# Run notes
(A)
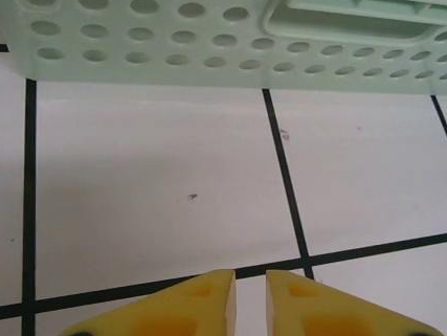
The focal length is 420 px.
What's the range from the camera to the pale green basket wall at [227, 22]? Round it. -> approximately 13 cm
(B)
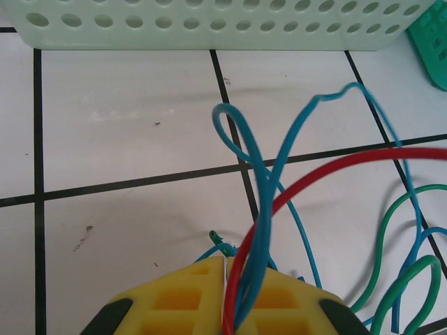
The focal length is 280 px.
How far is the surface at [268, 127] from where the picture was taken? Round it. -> approximately 16 cm
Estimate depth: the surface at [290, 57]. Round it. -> approximately 19 cm
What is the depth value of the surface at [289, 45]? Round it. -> approximately 18 cm
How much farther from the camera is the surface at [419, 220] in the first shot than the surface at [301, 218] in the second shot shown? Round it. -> 4 cm
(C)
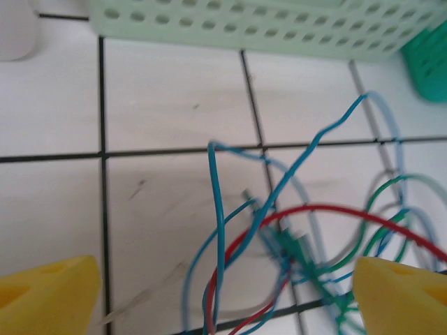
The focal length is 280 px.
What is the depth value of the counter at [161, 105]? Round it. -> approximately 18 cm
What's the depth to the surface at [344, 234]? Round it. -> approximately 18 cm
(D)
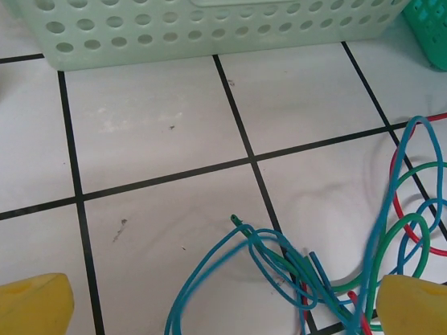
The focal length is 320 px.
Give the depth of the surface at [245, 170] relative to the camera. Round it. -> approximately 19 cm
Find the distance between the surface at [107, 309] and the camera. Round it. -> approximately 15 cm
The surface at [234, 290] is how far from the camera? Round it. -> approximately 16 cm
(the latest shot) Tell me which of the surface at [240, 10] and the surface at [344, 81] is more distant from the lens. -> the surface at [344, 81]
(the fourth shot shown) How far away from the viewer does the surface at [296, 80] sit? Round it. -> approximately 22 cm
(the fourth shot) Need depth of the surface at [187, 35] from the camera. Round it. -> approximately 19 cm
